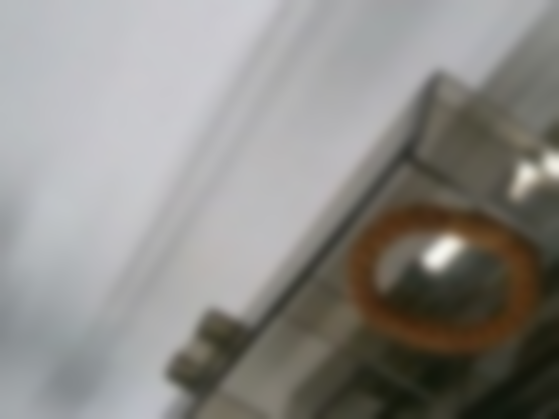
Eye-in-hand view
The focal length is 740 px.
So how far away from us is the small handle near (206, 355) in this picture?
9 inches.
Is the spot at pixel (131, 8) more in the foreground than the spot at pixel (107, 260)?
Yes.
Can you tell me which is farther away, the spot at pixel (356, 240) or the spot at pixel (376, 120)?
The spot at pixel (376, 120).
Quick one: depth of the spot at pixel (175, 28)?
10 inches.
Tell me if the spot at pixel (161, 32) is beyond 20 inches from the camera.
No.
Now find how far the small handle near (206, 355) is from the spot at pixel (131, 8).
5 inches.
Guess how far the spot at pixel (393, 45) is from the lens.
10 inches.
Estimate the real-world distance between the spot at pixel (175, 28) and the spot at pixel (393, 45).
3 inches.
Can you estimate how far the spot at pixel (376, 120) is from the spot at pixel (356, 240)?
3 inches.
